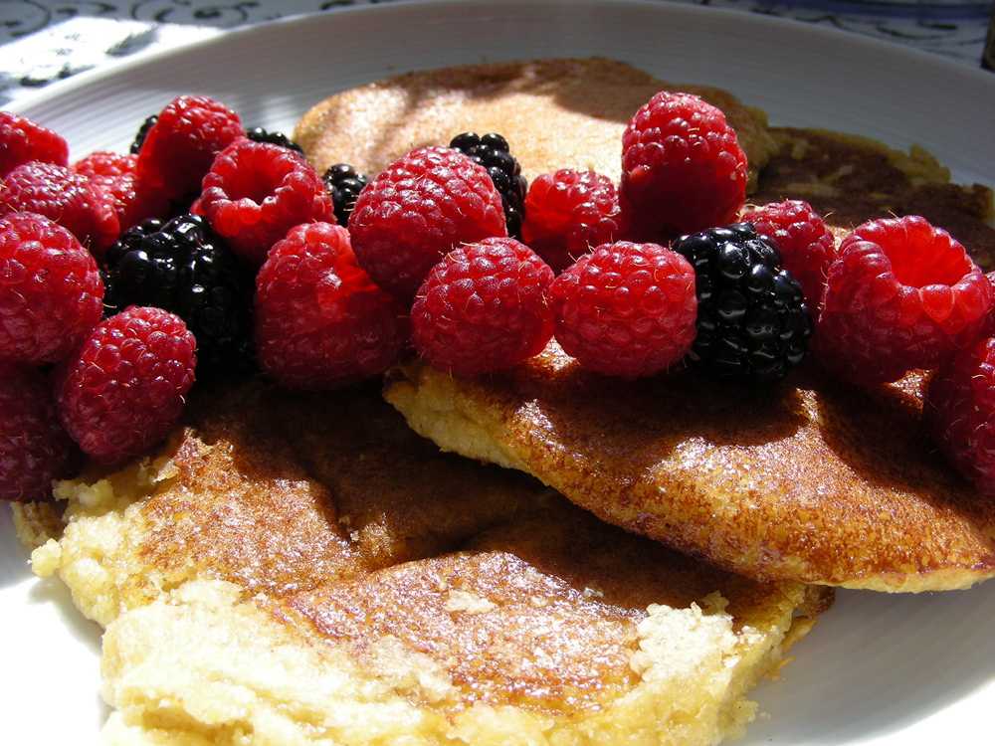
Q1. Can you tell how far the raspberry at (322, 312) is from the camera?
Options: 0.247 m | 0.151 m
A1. 0.151 m

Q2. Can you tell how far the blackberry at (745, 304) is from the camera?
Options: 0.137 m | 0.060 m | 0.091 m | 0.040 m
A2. 0.137 m

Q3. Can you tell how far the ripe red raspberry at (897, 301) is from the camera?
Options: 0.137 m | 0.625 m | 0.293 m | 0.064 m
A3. 0.137 m

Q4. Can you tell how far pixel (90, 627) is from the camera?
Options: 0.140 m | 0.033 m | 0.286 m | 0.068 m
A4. 0.140 m

